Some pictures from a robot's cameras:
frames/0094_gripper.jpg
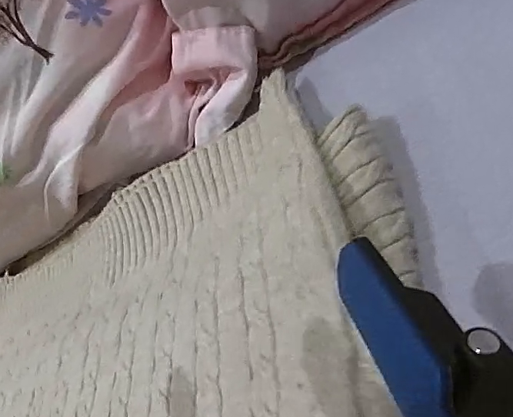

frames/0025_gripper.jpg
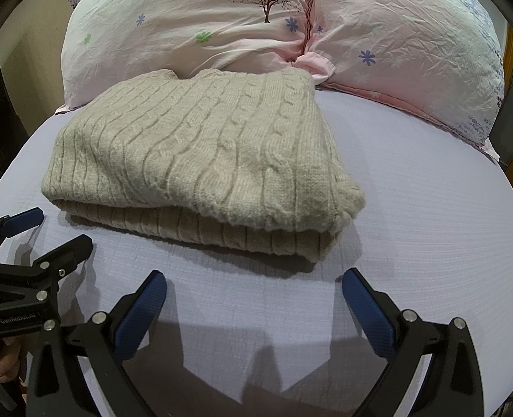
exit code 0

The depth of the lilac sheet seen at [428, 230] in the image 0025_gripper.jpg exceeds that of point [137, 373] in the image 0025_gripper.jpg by 50mm.
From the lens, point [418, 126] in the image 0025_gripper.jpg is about 224mm away.
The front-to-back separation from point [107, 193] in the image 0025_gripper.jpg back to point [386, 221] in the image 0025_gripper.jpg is 26mm.
